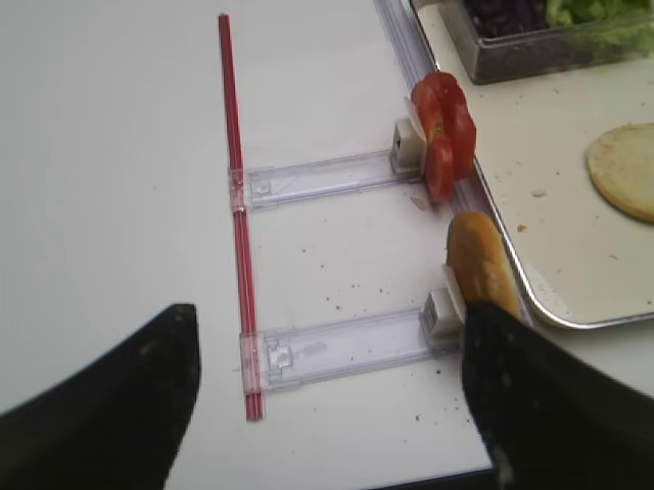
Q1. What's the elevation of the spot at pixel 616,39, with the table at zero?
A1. 3 centimetres

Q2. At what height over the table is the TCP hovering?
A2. 21 centimetres

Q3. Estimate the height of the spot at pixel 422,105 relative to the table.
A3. 6 centimetres

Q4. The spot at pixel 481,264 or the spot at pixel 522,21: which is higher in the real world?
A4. The spot at pixel 481,264

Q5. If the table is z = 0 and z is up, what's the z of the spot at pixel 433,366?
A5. 0 centimetres

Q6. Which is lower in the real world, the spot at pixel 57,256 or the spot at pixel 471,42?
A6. The spot at pixel 57,256

